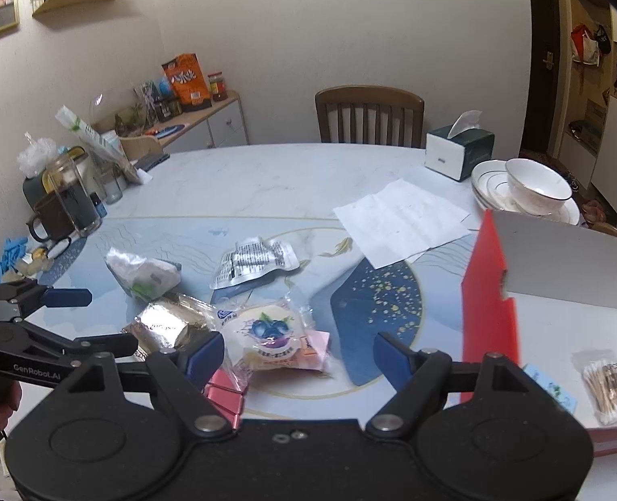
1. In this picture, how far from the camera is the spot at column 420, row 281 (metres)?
roughly 0.335 metres
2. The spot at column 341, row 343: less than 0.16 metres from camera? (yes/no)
no
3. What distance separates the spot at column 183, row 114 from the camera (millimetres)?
roughly 1084 millimetres
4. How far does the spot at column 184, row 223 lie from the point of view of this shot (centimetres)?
roughly 48.4 centimetres
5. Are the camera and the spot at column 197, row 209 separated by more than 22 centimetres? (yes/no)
yes
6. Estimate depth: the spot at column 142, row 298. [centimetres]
roughly 28.8 centimetres
